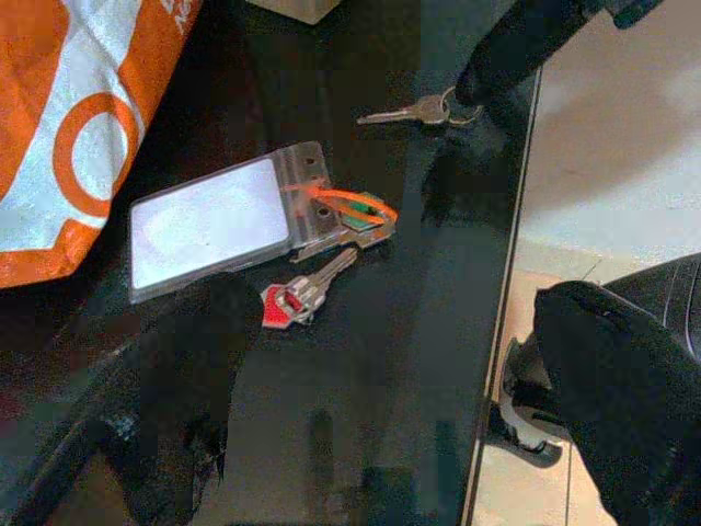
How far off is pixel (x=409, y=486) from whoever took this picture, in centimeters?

17.8

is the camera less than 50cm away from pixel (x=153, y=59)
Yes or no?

Yes

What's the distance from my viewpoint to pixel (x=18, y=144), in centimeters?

17.1

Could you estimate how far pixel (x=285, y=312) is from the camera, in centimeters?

20.4

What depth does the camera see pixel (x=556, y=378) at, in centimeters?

9.3

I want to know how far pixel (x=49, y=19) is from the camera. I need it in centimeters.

17.2

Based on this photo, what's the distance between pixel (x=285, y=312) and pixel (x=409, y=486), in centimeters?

8.9

